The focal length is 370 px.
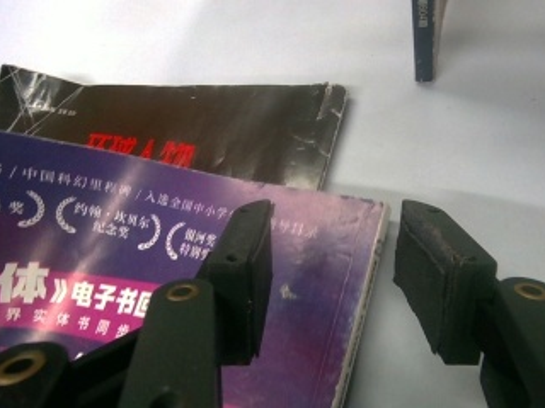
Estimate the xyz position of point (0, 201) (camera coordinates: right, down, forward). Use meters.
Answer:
(-0.105, -0.001, 0.152)

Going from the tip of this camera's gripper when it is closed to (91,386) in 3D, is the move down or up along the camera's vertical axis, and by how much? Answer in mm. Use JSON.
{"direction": "down", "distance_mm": 22}

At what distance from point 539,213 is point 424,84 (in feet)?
0.20

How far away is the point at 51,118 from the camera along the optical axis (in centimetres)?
22.1

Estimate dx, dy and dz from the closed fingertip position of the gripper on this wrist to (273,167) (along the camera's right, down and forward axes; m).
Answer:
(-0.018, -0.021, 0.037)

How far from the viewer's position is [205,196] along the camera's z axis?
12.3 cm

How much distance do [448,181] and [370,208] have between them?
0.04 m

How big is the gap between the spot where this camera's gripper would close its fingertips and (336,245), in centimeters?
1.4

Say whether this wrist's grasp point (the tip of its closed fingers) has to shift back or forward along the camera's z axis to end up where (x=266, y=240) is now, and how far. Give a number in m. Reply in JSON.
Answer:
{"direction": "back", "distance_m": 0.027}

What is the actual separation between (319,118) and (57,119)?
0.16 meters

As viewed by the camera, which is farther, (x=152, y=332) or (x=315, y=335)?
(x=315, y=335)

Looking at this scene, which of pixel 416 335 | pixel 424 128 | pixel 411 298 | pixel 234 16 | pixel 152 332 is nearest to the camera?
pixel 152 332

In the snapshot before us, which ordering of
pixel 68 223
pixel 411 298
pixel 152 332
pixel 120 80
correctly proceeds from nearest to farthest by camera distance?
pixel 152 332 < pixel 411 298 < pixel 68 223 < pixel 120 80

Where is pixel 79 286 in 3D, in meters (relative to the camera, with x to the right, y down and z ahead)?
(-0.072, 0.031, 0.144)

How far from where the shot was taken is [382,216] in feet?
0.30

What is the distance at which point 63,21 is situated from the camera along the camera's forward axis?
280 mm

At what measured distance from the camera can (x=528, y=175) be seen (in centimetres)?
10.7

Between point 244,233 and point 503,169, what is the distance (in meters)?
0.09

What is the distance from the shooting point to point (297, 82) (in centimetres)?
16.0

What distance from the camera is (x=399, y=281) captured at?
0.09 meters

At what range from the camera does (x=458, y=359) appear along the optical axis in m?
0.07

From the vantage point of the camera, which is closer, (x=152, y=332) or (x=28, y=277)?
(x=152, y=332)

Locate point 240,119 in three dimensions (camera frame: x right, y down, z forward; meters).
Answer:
(-0.013, -0.037, 0.164)

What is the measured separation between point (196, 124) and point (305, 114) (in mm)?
55

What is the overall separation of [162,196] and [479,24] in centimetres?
13.3

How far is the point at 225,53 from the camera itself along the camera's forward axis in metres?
0.19
